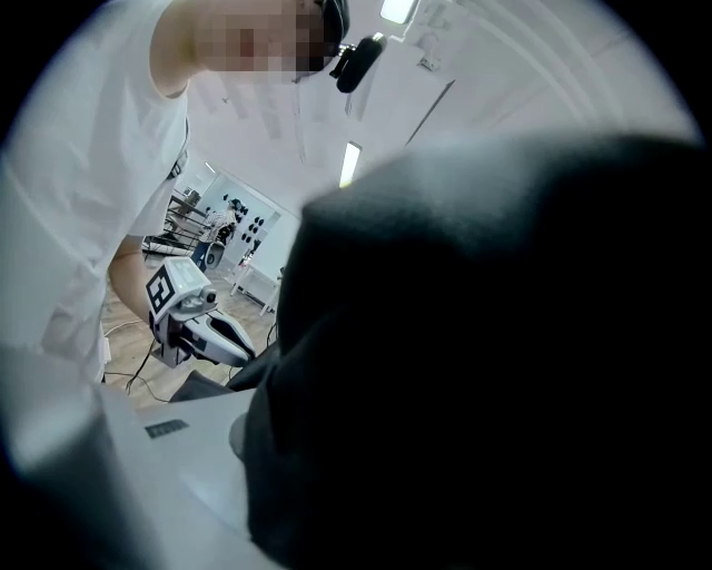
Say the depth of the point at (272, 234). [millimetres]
3354 mm, roughly.
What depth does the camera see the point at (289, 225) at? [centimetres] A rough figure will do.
342 cm.
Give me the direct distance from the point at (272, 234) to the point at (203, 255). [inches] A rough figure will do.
Close to 62 in.
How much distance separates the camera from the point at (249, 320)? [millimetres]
Roughly 2512 mm from the viewpoint.
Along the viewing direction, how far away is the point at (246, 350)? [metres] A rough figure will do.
Depth: 0.23 m.
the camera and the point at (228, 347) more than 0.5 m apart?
nope
